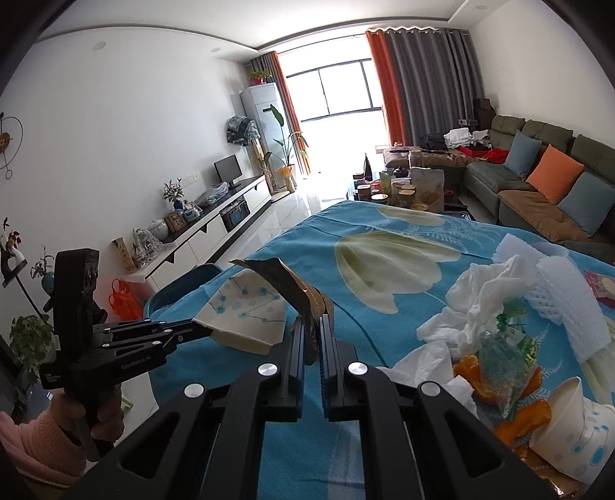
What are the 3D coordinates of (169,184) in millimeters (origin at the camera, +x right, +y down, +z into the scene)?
(-1248, -737, 1749)

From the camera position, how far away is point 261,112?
2.674m

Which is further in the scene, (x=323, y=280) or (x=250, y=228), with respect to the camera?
(x=250, y=228)

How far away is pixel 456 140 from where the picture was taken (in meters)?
1.959

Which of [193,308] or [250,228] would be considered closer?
[193,308]

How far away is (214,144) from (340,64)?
242.9 centimetres

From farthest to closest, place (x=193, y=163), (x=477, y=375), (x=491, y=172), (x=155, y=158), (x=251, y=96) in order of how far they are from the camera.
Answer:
(x=251, y=96)
(x=193, y=163)
(x=155, y=158)
(x=491, y=172)
(x=477, y=375)

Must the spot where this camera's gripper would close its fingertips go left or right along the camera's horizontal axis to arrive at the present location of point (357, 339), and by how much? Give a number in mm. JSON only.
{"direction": "right", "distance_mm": 39}

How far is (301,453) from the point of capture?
0.120 m

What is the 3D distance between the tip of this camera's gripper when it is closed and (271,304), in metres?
0.111

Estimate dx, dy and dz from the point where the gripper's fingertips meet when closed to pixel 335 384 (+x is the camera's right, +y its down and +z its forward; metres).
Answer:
(0.007, 0.002, -0.059)

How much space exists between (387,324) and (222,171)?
2684 millimetres

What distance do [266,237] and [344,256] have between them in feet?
6.345

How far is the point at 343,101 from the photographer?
3195mm

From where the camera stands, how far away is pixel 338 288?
0.250 m

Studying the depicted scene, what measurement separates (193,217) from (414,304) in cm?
199.5

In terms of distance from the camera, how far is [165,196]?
1.733 meters

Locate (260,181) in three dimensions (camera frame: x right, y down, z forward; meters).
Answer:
(-0.594, -1.021, 2.659)

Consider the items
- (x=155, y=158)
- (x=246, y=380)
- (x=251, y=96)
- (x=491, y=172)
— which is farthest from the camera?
(x=251, y=96)

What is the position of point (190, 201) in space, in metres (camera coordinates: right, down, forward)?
(-1.174, -0.642, 2.047)

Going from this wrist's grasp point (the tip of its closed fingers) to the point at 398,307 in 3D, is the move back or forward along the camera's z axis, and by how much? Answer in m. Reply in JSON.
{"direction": "forward", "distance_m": 0.079}

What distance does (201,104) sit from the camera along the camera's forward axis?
2.054 m

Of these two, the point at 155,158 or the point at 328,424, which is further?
the point at 155,158

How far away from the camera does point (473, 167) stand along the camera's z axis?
149.6cm

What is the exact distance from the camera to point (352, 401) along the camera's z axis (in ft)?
0.209

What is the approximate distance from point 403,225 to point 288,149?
10.383ft

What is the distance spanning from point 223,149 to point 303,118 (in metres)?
1.717
